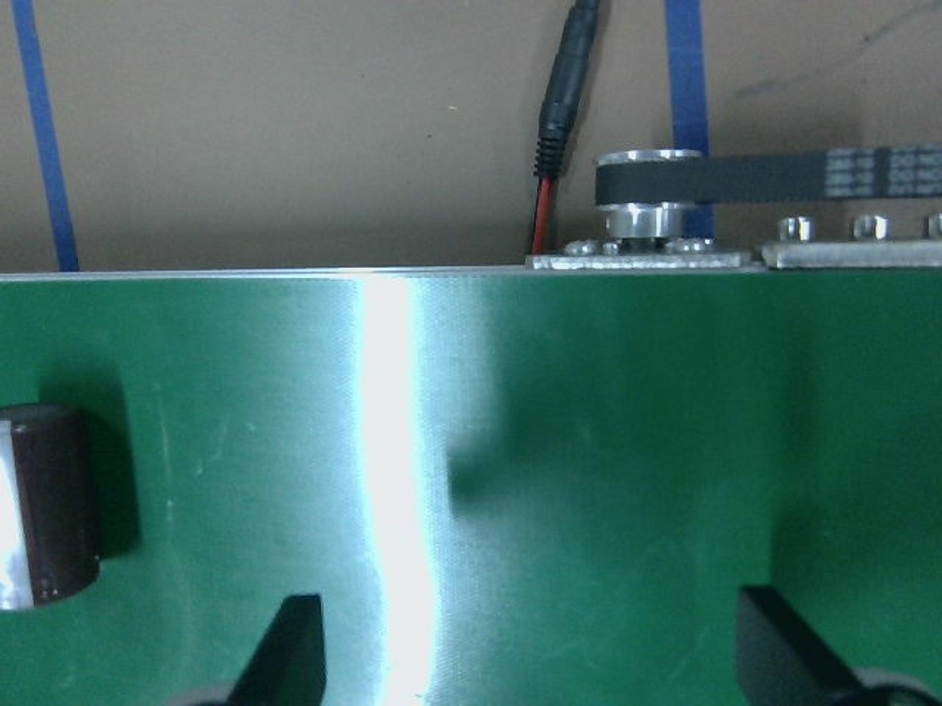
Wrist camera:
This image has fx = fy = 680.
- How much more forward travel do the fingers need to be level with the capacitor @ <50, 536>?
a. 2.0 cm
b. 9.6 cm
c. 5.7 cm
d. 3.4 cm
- d.
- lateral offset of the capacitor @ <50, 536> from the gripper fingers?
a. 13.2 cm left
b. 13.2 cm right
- a.
